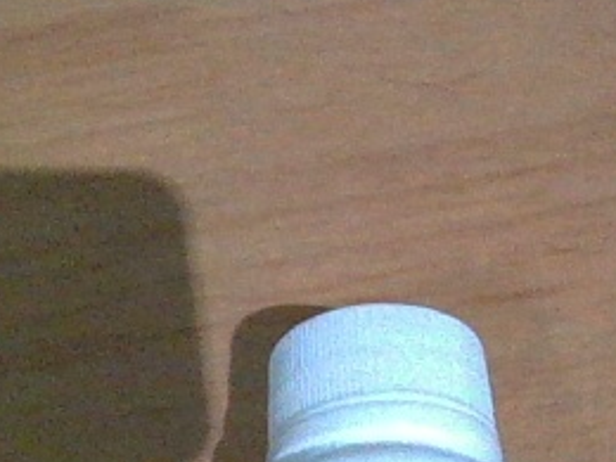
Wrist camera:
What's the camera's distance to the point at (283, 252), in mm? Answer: ~152 millimeters
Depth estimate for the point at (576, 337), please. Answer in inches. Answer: ~5.7 inches
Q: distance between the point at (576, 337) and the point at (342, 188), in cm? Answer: ~4.6 centimeters
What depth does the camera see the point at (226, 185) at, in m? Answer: ~0.160 meters
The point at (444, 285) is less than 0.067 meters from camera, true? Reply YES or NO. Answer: NO
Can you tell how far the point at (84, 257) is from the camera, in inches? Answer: ~5.9 inches
